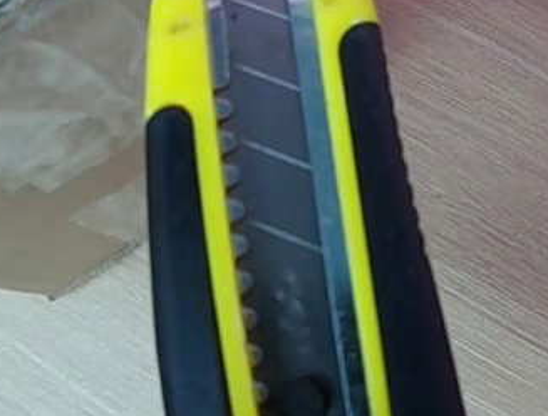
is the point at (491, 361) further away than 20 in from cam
no
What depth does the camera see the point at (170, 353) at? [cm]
7.3 cm
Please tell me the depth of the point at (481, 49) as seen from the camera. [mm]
259 mm
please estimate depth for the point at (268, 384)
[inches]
2.9 in
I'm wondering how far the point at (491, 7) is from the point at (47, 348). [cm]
21.6 cm
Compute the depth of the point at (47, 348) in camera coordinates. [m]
0.251 m
